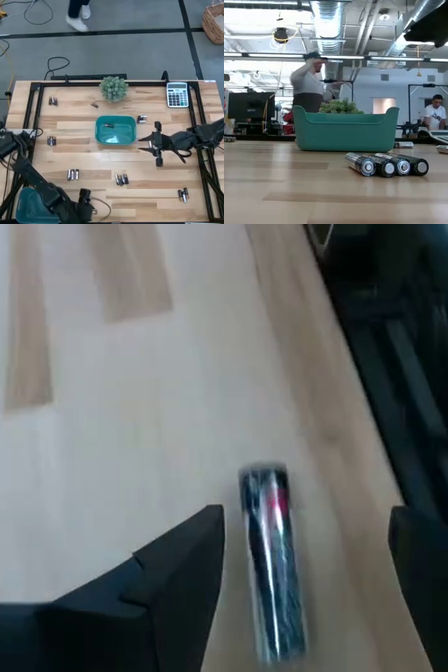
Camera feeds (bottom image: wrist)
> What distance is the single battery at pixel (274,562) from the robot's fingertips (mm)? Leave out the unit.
13
